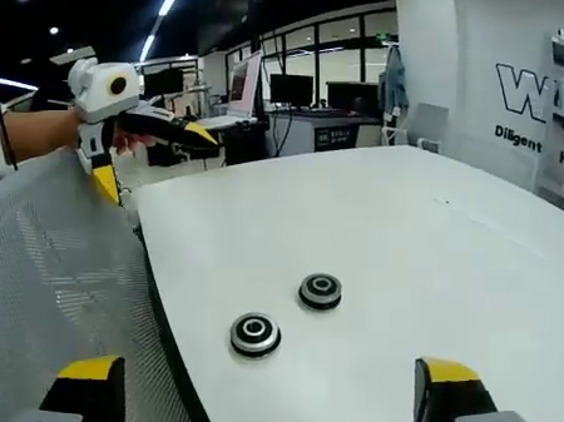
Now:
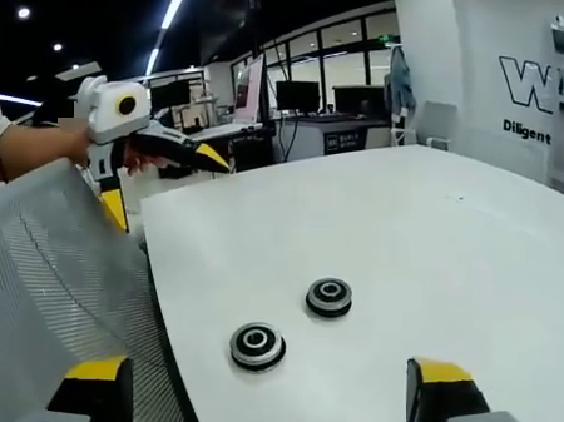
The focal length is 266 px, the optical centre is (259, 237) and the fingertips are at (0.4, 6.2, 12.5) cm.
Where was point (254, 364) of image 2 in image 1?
[252, 351]
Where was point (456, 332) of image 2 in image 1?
[441, 330]
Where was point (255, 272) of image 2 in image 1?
[249, 264]
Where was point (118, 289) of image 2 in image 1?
[119, 279]
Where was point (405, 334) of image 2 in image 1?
[395, 332]
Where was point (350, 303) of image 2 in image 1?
[339, 297]
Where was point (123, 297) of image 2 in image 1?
[124, 286]
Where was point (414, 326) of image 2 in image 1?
[403, 324]
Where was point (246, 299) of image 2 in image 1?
[241, 290]
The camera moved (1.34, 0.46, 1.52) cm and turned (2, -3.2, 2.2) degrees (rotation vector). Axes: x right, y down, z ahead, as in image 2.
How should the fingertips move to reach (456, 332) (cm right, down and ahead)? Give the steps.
Match in image 1: (441, 330)
Lens distortion: too large to triangulate
Estimated depth ≈ 18.6 cm
Right of the camera ≈ 18.4 cm
Down from the camera ≈ 8.9 cm
From the fingertips = (right, down, depth) - fingertips = (18.4, 8.9, 18.6) - (0.4, 6.2, 12.5) = (18.0, 2.7, 6.1) cm
Between the fingers? no
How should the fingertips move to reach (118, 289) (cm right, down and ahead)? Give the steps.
Match in image 1: (119, 279)
Lens distortion: noticeable, but triangulation still works here
With the camera's turn undone = (119, 279) rotated by (-2, 3.2, -2.2) degrees = (138, 292)
Shift in x = 138 - 118 = 20 px
Pixels from centre = 138 - 259 = -121 px
Depth = (focal length · move right - pixels from centre · move ahead) / shift = (266 · 1.34 - (-121) · 1.52) / 20 = (356.44 - (-183.92)) / 20 = 540.36 / 20 = 27.0 cm
Right of the camera ≈ -16.1 cm
Down from the camera ≈ 6.1 cm
From the fingertips = (right, down, depth) - fingertips = (-16.1, 6.1, 27.0) - (0.4, 6.2, 12.5) = (-16.5, -0.1, 14.5) cm
Between the fingers? no
